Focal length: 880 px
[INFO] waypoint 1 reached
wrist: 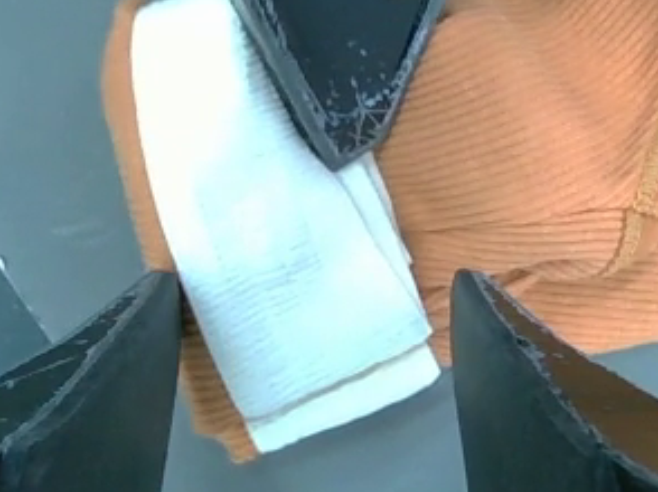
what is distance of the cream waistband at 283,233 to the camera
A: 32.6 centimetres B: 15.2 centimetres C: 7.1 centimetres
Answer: B: 15.2 centimetres
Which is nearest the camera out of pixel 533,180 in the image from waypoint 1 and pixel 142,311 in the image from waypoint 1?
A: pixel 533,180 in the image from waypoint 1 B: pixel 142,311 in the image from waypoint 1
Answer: B: pixel 142,311 in the image from waypoint 1
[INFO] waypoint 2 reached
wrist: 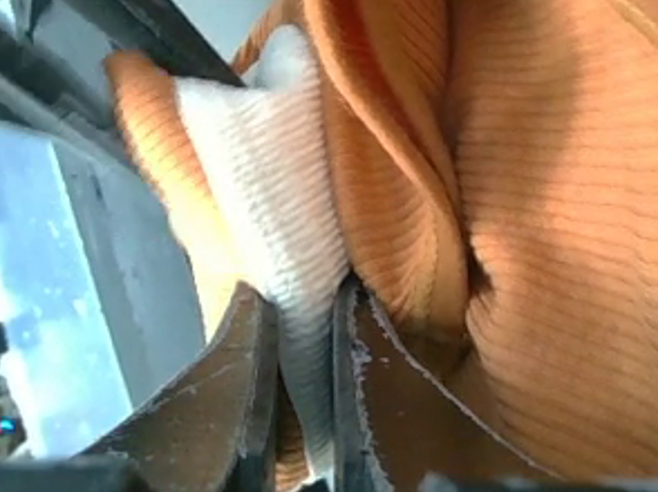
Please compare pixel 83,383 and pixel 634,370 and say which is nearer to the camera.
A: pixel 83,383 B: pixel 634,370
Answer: B: pixel 634,370
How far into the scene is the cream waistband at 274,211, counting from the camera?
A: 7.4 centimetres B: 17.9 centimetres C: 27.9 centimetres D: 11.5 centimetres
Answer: D: 11.5 centimetres
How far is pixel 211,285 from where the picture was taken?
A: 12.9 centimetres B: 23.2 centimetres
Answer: A: 12.9 centimetres
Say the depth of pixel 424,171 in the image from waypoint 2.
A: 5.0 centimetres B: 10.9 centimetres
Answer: B: 10.9 centimetres
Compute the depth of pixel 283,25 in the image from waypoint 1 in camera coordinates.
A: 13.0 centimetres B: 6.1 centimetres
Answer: A: 13.0 centimetres
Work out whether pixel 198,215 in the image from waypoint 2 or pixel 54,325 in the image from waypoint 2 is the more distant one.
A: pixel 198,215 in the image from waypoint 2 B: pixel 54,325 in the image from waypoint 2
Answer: B: pixel 54,325 in the image from waypoint 2
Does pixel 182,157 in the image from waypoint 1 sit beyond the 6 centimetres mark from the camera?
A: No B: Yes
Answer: B: Yes
